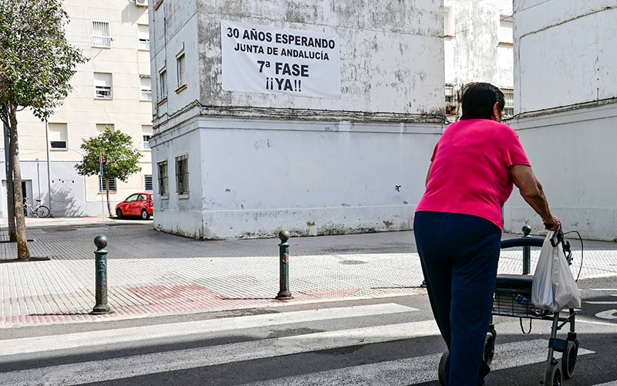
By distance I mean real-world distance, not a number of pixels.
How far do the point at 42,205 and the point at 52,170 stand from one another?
2149 millimetres

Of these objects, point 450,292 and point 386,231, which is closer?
point 450,292

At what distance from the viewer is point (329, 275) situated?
9930mm

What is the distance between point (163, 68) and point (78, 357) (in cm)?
1620

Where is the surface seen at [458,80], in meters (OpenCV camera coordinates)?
(7.22, -5.40, 27.45)

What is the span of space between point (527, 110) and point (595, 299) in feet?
35.8

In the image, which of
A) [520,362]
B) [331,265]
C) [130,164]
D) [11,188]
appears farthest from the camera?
[130,164]

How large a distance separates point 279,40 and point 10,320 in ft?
39.8

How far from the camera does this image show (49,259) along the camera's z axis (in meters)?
13.0

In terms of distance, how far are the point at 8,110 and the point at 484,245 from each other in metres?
13.3

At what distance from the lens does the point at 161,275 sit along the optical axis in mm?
10422

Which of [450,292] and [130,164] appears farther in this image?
[130,164]

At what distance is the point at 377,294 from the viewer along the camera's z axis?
8250 mm

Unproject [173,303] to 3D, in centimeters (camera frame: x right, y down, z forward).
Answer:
(-187, 152, 789)

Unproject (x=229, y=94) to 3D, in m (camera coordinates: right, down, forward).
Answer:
(-2.25, -2.80, 16.27)

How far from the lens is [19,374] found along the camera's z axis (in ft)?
15.0

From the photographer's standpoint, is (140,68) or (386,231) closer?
(386,231)

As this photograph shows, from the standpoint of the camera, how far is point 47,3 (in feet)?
40.9

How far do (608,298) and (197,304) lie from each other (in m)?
5.48

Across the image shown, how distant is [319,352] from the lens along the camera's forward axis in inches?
199

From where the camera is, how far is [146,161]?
3597 centimetres

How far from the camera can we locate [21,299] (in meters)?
8.33

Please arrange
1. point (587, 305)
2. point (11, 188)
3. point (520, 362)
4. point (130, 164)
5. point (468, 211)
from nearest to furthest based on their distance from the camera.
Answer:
point (468, 211)
point (520, 362)
point (587, 305)
point (11, 188)
point (130, 164)
